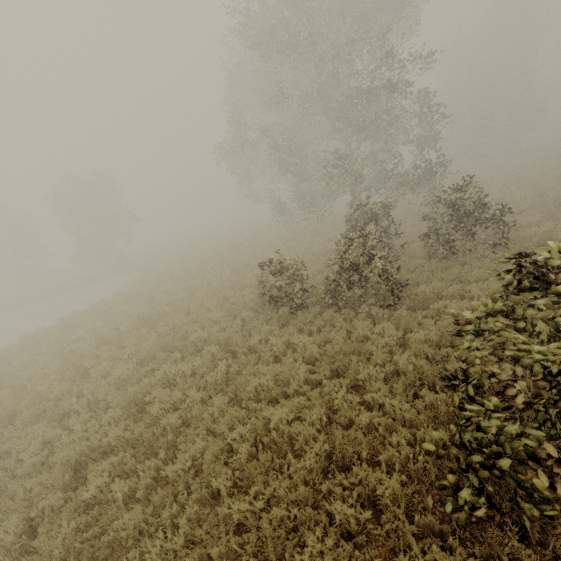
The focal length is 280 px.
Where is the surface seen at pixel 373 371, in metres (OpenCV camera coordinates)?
(2.06, 2.01, 6.20)

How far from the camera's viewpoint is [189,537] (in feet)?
14.2

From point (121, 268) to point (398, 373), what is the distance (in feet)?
112

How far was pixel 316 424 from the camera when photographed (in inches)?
222

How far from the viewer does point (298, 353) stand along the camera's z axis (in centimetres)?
792

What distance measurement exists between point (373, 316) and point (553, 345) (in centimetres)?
644

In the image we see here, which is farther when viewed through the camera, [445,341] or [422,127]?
[422,127]

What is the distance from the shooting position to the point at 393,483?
13.1 ft

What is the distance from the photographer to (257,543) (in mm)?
3832

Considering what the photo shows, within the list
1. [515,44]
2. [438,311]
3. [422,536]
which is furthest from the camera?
[515,44]

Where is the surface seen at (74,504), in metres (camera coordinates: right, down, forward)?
(-3.96, 4.31, 5.40)

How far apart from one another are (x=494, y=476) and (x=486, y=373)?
4.10 ft

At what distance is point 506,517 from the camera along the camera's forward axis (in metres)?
3.59

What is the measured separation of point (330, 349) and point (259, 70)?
19.4 metres

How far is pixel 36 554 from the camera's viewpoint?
453 cm

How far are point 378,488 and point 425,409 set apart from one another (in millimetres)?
2058

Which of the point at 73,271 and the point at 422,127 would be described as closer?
the point at 422,127

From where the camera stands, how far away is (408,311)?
25.6ft

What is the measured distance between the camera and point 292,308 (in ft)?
33.9

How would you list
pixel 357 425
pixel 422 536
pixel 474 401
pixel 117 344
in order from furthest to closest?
1. pixel 117 344
2. pixel 357 425
3. pixel 422 536
4. pixel 474 401
